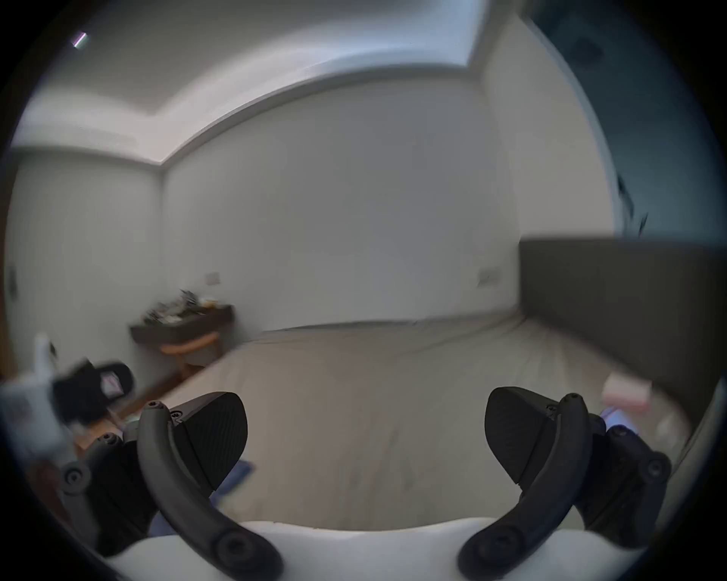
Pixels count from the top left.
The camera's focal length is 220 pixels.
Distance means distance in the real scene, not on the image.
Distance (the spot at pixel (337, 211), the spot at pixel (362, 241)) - 0.27 m
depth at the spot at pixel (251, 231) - 1.50 m
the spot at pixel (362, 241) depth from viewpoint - 1.42 m
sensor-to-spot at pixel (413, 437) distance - 0.51 m
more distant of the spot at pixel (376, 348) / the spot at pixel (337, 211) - The spot at pixel (337, 211)
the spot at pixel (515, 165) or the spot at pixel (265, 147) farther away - The spot at pixel (265, 147)
